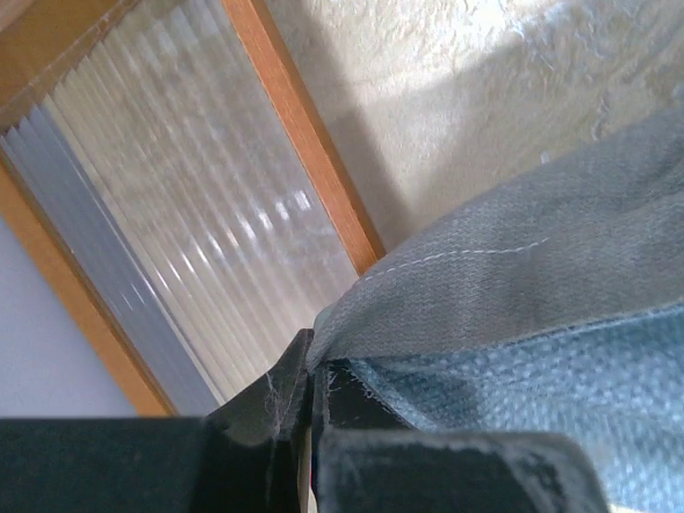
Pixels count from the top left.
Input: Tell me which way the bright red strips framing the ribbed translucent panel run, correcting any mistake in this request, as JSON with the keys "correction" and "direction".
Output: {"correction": "The strips are orange-brown, not bright red.", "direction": "diagonal, from upper left to lower right"}
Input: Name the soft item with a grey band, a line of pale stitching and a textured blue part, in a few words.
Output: a piece of fabric
Input: How far back from the lens is the cloth at (512, 294)?
Output: 12.7 cm.
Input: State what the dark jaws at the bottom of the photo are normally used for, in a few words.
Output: gripping and holding objects
